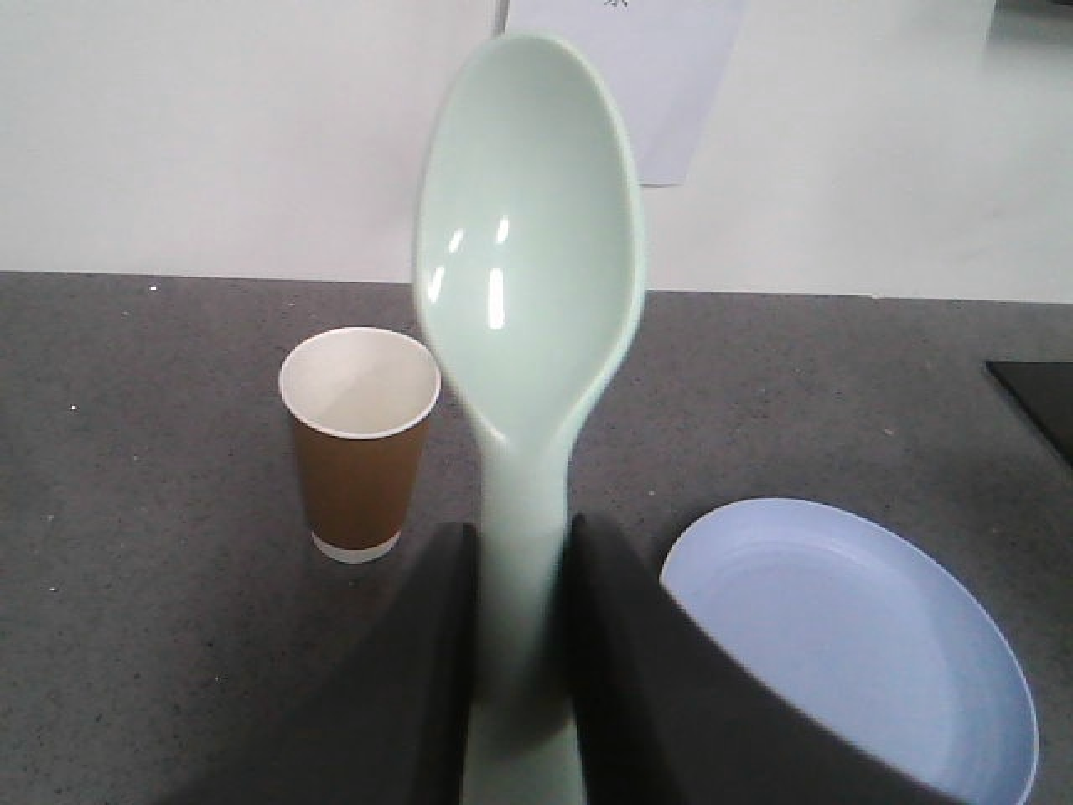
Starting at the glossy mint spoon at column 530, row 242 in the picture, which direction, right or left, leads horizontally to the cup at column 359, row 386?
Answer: left
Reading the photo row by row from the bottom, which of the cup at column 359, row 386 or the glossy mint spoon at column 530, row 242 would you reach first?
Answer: the cup
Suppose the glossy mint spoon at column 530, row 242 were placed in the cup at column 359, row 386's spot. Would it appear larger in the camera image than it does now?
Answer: no
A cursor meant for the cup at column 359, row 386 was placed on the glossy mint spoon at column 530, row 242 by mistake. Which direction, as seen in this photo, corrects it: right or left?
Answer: left
